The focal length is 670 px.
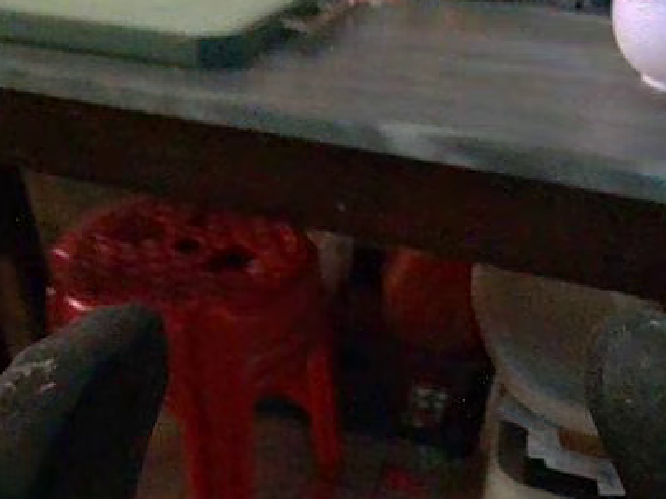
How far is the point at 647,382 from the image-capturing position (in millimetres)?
83

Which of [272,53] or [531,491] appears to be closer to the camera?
[272,53]

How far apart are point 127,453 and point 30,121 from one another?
43.4 cm

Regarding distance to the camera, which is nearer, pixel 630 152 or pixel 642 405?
pixel 642 405

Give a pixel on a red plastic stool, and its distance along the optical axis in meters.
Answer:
(210, 346), 0.648 meters

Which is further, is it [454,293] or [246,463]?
[454,293]

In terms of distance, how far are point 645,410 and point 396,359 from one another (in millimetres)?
924

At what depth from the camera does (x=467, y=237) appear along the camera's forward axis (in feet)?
1.361

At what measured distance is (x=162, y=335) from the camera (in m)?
0.099

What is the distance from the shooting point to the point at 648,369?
83 mm

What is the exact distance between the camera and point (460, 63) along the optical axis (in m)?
0.512

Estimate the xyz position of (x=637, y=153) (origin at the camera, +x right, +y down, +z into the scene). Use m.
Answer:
(0.170, -0.053, 0.379)

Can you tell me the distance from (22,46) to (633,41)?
1.353ft

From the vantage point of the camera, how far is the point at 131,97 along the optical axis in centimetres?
42.3

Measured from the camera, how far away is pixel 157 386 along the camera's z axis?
95 mm

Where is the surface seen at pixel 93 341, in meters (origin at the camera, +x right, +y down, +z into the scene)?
(-0.029, 0.011, 0.080)

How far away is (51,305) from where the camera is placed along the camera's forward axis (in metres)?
0.667

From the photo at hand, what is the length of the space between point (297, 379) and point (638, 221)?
60.0 cm
